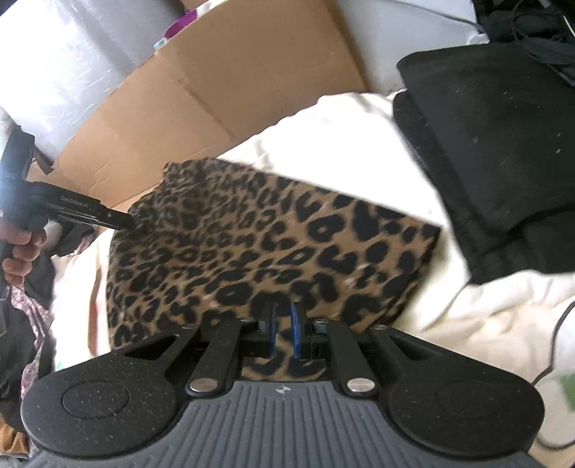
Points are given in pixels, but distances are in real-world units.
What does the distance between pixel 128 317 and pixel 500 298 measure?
1.077ft

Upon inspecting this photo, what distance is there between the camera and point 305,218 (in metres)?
0.222

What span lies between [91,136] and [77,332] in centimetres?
38.6

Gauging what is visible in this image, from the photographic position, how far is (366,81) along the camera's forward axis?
0.989 feet

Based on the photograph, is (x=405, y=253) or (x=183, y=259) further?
(x=183, y=259)

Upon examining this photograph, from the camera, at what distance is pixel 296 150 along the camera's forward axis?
0.291m

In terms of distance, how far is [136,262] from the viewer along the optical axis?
0.292 metres

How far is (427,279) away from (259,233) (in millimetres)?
150

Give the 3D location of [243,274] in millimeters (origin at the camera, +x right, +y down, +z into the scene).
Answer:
(-38, 22, 214)

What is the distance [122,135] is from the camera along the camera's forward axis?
15.96 inches

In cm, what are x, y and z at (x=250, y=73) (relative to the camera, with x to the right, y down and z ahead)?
(-5.4, -23.3, 30.0)

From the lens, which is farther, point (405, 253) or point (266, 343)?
point (405, 253)

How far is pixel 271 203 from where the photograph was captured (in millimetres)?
250

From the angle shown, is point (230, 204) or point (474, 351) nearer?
point (474, 351)

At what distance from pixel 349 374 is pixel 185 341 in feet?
0.162

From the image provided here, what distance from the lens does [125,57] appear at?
0.336 meters

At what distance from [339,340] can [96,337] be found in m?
0.387

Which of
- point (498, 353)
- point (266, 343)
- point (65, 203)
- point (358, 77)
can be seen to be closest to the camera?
point (266, 343)

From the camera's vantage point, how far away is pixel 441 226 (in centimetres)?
15.4

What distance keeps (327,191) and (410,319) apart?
0.396 ft

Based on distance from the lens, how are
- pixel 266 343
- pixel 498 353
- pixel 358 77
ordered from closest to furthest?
pixel 266 343 < pixel 498 353 < pixel 358 77

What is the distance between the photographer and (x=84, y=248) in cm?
51.7

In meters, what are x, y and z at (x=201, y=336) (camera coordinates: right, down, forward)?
(-0.031, 0.031, 0.084)
